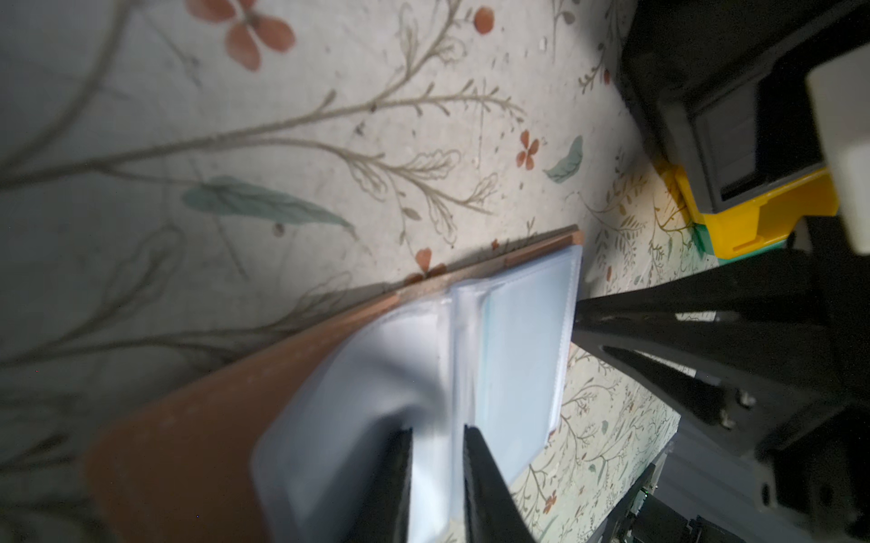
**does the tool need to go right to center on the single sleeve at 377,367
A: No
B: Yes**
A

**Quick one: in the hand's frame, is the single sleeve at 377,367 up or down from the tool line, and how far?
A: 0.031 m up
B: 0.031 m down**
A

